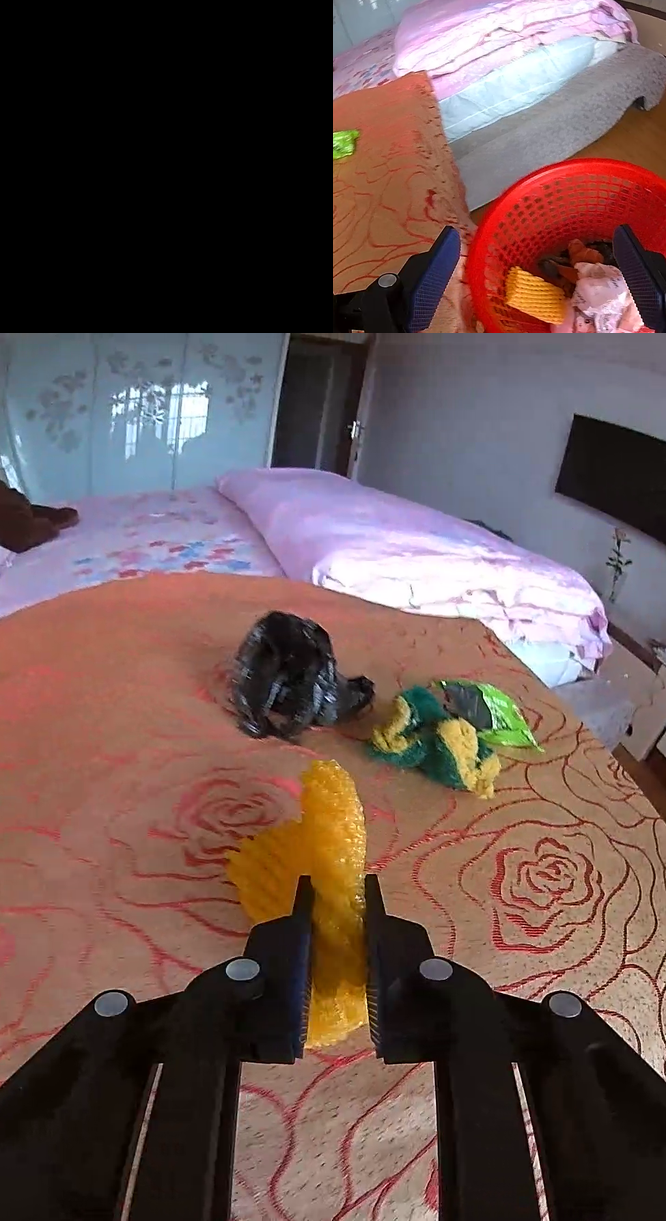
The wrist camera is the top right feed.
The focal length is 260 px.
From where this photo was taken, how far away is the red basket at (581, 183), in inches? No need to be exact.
10 in
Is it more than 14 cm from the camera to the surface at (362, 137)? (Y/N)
Y
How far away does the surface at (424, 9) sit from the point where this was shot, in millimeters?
1184 mm
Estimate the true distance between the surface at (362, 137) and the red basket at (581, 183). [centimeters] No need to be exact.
28 cm
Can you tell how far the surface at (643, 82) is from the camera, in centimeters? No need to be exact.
88 cm
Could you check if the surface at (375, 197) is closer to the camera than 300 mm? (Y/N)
Y
